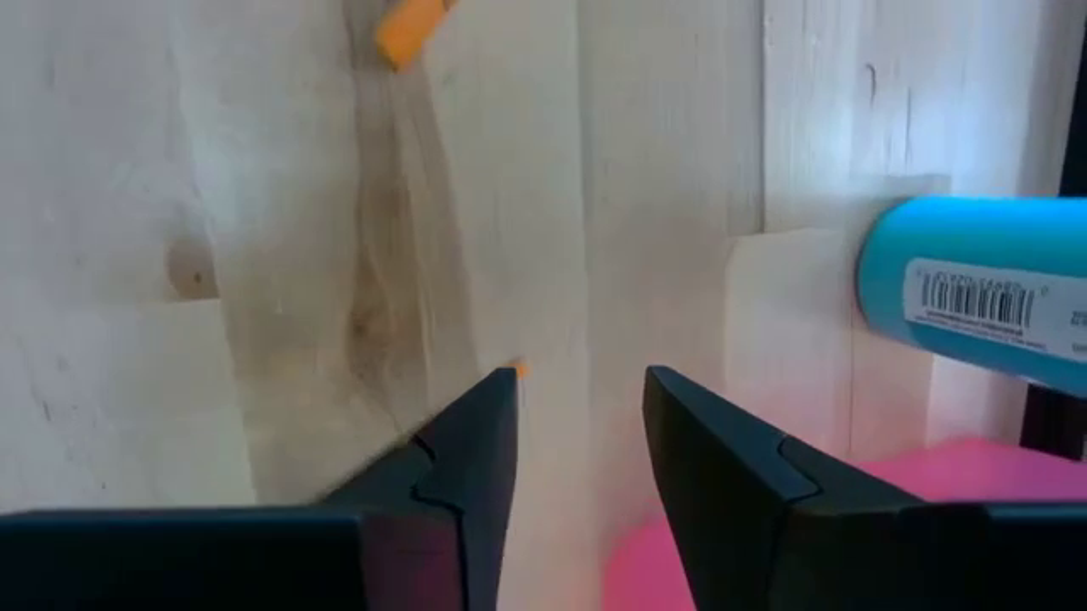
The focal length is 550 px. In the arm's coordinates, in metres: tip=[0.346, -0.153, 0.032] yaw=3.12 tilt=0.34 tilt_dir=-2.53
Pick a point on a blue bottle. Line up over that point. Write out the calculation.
Blue bottle: pixel (984, 291)
Where the gripper would land: (537, 345)
Gap right in the image ~ 0.107 m
Gap up in the image ~ 0.016 m
Image right, in the arm's axes = (cos(yaw), sin(yaw)) = (cos(3.12), sin(3.12)) = (-1.000, 0.022)
Image up, in the arm's axes = (-sin(yaw), cos(yaw)) = (-0.022, -1.000)
Move = gap right * image right + gap up * image up = 0.107 * (-1.000, 0.022) + 0.016 * (-0.022, -1.000) = (-0.107, -0.014) m
Goal = tip + move = (0.346, -0.153) + (-0.107, -0.014) = (0.239, -0.167) m
Length of the move = sqrt((-0.107)**2 + (-0.014)**2) = 0.108 m
Lined up before moving (within 0.02 m)? 0.108 >= 0.02, so no
